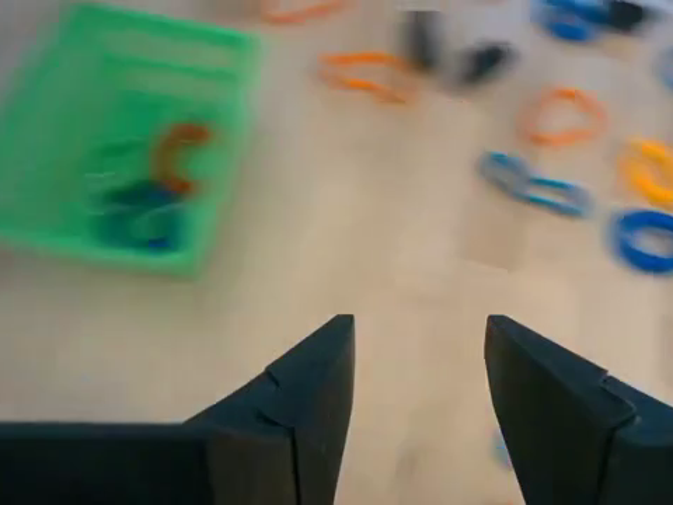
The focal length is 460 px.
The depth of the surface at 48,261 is 27.0 centimeters.
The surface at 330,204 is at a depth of 29.5 centimeters.
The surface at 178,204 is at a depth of 28.4 centimeters.
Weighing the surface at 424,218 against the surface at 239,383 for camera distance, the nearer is the surface at 239,383.
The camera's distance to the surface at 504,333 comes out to 9.1 centimeters.
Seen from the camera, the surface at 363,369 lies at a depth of 25.1 centimeters.
